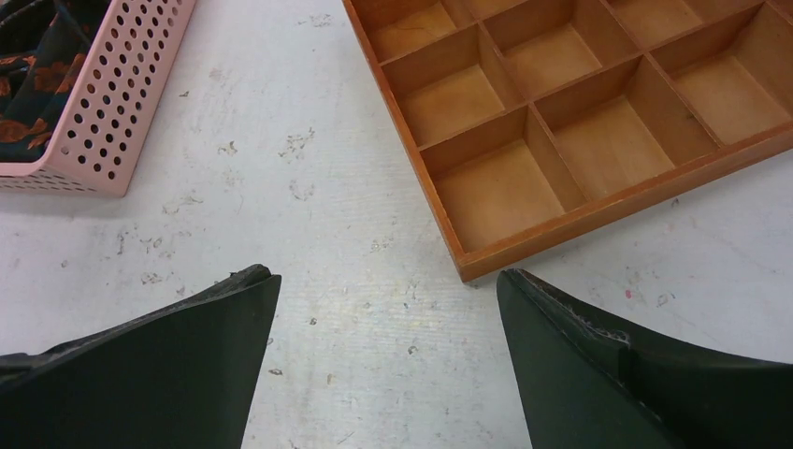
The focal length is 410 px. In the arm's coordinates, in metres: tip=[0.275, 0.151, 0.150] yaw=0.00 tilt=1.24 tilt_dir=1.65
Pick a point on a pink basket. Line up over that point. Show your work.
Pink basket: pixel (86, 164)
Where the gripper would land: (436, 321)
Gap right in the image ≈ -0.287 m
Gap up in the image ≈ 0.133 m
Image right, in the arm's axes = (cos(yaw), sin(yaw)) = (cos(0.00), sin(0.00)) = (1.000, 0.000)
Image up, in the arm's axes = (-sin(yaw), cos(yaw)) = (0.000, 1.000)
Move = gap right × image right + gap up × image up = -0.287 × (1.000, 0.000) + 0.133 × (0.000, 1.000) = (-0.287, 0.133) m
Goal = tip + move = (0.275, 0.151) + (-0.287, 0.133) = (-0.012, 0.284) m
Distance to move = √((-0.287)² + 0.133²) = 0.316 m
Lined up already (within 0.02 m)? 0.316 ≥ 0.02, so no
